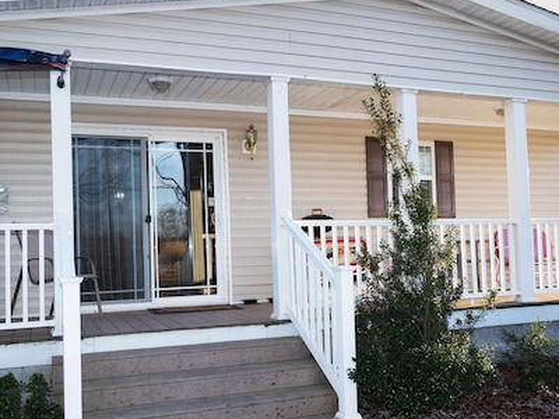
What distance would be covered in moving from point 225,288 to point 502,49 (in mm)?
4047

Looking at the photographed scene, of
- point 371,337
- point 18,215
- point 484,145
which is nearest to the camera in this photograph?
point 371,337

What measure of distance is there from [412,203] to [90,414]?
9.30 ft

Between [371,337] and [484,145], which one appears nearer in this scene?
[371,337]

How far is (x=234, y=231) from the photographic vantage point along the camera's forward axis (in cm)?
721

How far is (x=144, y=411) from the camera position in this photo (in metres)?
4.04

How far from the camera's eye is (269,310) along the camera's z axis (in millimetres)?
6121

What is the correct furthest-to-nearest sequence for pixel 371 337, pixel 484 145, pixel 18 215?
pixel 484 145 → pixel 18 215 → pixel 371 337

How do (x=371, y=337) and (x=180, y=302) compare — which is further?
(x=180, y=302)

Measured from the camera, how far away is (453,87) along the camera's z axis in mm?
6364

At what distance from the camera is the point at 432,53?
20.7 ft

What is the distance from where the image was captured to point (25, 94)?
6.32m

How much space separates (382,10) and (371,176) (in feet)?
8.16

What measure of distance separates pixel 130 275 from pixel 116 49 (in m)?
2.64

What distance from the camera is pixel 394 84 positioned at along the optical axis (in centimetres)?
606

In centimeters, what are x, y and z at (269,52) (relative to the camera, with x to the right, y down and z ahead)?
(-10, -142, 556)

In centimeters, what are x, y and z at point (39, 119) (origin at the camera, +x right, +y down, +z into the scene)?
(-255, -96, 647)

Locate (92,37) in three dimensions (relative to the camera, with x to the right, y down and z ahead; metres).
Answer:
(-1.51, -1.40, 4.95)

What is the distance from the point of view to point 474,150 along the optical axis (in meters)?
8.78

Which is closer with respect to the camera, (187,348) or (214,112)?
(187,348)

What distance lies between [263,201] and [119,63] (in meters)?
2.84

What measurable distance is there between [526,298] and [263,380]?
3.37m

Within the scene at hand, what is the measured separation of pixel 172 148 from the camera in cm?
700
